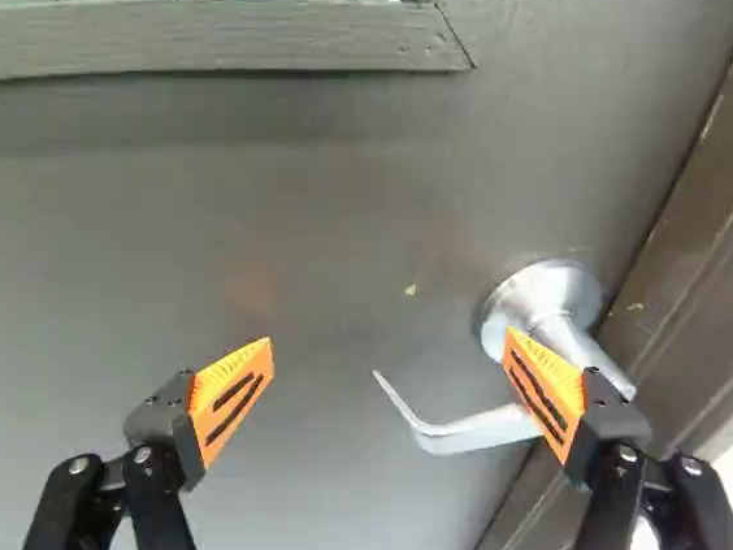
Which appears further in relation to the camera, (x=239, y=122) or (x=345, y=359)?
(x=345, y=359)

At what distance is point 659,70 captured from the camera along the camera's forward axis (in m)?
0.135

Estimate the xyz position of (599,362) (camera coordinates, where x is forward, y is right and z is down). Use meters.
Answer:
(0.172, 0.134, 0.050)

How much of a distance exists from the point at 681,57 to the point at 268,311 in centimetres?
24.3

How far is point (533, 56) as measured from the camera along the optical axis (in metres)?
0.128

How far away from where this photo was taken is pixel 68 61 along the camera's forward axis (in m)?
0.104

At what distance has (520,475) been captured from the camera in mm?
364

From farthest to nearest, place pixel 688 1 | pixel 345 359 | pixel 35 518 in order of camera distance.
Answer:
pixel 345 359 > pixel 688 1 > pixel 35 518

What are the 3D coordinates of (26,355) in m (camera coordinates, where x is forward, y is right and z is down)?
(0.182, -0.194, 0.046)

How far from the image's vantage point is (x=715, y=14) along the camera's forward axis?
0.404ft

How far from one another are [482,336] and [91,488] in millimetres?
202

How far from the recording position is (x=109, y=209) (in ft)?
0.470

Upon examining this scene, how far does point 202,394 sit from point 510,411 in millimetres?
143

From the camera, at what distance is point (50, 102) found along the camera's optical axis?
0.390 feet

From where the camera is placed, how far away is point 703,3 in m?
0.121

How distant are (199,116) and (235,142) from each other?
0.015m

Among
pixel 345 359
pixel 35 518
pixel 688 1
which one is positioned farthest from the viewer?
pixel 345 359

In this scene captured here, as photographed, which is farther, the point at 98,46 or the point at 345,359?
the point at 345,359

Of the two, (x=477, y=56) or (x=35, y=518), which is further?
(x=477, y=56)

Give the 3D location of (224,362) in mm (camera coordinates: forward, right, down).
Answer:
(153, -68, 42)

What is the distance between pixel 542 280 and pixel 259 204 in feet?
0.557

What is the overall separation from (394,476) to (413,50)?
361 millimetres

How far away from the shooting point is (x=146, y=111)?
0.408 feet
